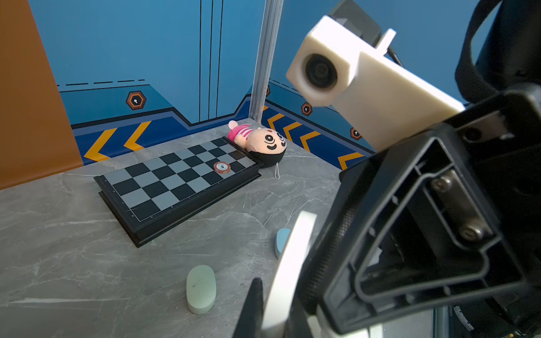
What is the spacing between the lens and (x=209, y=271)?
318mm

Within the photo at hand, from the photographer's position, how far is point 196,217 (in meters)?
0.421

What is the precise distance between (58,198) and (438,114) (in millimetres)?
558

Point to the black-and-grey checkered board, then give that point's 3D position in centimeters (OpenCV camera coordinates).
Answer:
[161,187], at (-21.3, 3.4, 41.2)

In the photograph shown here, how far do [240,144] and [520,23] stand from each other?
0.522m

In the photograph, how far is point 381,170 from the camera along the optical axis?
97 millimetres

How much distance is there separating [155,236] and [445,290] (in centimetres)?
39.8

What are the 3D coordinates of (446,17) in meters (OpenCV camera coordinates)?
(0.415, -0.333, 0.490)

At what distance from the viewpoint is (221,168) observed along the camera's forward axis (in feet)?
1.626

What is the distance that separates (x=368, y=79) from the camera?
0.110m

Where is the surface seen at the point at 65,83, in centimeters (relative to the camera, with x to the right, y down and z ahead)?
(-39.3, -15.4, 40.5)

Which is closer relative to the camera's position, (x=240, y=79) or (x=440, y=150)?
(x=440, y=150)

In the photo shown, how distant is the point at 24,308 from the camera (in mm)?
260

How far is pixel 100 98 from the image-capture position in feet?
1.505

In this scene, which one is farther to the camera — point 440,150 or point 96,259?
point 96,259

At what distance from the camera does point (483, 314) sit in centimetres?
33.2

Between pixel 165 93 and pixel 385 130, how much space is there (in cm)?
59.5

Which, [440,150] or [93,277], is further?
[93,277]
